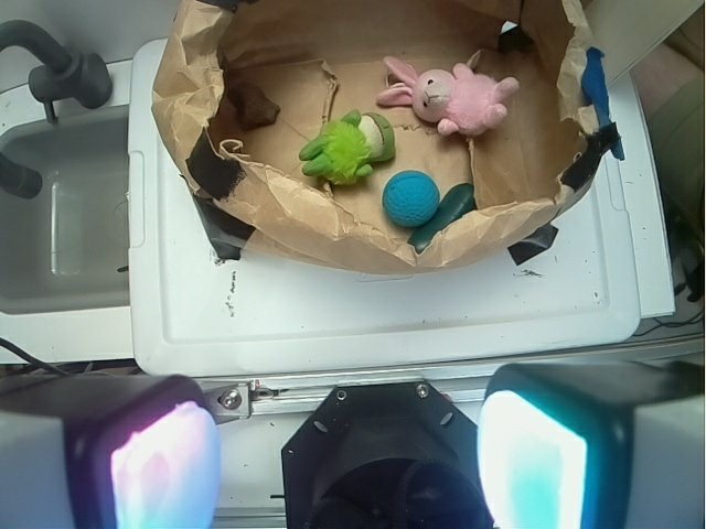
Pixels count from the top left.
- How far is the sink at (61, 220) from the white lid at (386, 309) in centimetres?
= 35.8
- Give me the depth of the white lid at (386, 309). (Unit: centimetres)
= 29.0
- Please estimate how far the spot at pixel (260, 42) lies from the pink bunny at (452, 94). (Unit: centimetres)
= 16.3
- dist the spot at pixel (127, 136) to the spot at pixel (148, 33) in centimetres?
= 9.8
